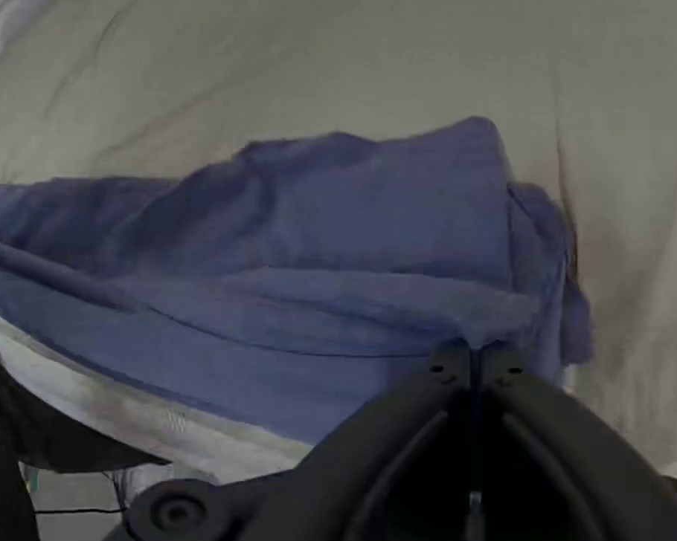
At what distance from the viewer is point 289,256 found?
220 mm

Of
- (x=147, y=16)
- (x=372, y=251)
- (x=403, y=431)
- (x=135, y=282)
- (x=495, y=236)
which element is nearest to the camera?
(x=403, y=431)

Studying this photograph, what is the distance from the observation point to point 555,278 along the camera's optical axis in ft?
0.537

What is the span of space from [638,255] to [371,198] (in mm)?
139

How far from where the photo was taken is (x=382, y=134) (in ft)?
0.833

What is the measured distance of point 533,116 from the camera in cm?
21.9

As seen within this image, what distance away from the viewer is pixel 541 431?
6.9 centimetres

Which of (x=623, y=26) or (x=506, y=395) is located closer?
(x=506, y=395)

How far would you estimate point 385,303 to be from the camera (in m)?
0.168

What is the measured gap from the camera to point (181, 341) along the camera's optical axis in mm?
225

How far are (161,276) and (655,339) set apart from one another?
0.259m

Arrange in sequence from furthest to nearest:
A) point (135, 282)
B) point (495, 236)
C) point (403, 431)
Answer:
point (135, 282), point (495, 236), point (403, 431)

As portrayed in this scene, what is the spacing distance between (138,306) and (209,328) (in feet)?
0.197

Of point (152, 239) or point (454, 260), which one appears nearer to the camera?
point (454, 260)

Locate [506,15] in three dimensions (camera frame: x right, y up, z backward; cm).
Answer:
(12.1, 19.5, -26.3)

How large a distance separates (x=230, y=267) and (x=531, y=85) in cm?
21.3

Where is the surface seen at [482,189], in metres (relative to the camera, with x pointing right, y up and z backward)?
(0.071, 0.040, -0.198)

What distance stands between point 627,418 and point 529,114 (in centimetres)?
17.8

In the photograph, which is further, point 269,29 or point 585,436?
point 269,29

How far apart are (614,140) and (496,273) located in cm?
11.7

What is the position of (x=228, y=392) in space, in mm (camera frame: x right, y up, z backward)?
(-56, -61, -206)

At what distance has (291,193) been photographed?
0.241 meters

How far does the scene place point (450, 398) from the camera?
0.084 metres
